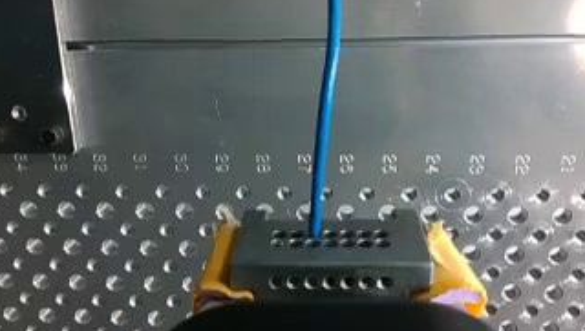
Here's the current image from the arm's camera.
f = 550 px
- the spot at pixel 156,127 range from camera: 0.26m
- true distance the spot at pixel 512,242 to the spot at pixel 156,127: 0.18m
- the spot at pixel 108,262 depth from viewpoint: 0.29m
